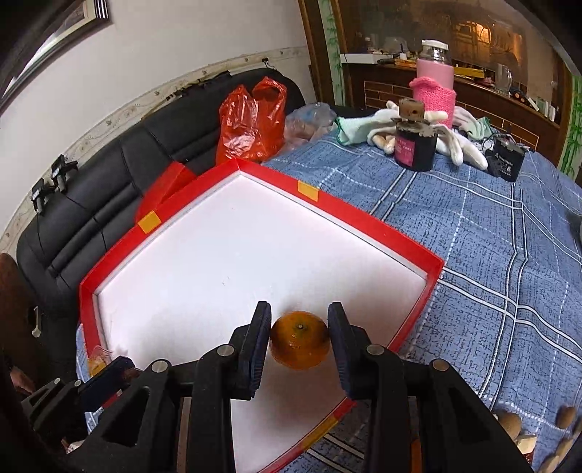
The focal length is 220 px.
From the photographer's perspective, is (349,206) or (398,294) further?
(349,206)

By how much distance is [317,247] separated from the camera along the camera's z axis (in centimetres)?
18.8

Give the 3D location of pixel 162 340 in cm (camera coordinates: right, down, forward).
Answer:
(-11.1, 7.4, 15.0)

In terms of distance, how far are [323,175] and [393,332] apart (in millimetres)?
192

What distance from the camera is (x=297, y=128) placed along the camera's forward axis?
854 mm

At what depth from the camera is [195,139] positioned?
2.835ft

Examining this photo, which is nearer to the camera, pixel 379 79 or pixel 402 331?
pixel 402 331

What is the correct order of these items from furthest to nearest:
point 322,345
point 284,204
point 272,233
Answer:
point 284,204 > point 272,233 > point 322,345

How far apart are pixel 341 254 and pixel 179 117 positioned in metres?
1.05

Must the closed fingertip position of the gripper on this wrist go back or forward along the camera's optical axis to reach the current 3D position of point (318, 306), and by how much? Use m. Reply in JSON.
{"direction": "forward", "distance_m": 0.026}

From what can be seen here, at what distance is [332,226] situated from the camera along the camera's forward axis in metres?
0.20

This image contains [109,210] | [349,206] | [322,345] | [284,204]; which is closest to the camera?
[322,345]

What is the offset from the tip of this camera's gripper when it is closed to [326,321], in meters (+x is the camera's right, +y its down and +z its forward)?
(0.018, 0.012, 0.017)

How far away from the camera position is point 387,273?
163 mm

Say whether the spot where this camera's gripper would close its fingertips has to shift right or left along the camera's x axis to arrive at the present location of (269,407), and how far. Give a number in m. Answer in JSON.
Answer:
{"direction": "left", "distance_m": 0.018}

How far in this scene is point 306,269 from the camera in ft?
0.58

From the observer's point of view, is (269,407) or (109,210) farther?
(109,210)

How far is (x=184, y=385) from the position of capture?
6.4 cm

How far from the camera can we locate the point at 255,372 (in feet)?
0.24

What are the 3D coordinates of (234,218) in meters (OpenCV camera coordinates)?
(-0.066, -0.033, 0.226)

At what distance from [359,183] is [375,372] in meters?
0.21

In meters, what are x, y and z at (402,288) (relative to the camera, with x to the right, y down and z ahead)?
(0.079, 0.028, 0.153)

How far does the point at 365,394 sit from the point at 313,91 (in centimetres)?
182.5

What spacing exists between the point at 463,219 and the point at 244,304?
0.22 metres

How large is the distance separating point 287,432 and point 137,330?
155 millimetres

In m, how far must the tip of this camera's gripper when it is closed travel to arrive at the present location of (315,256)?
0.06

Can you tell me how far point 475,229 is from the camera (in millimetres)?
173
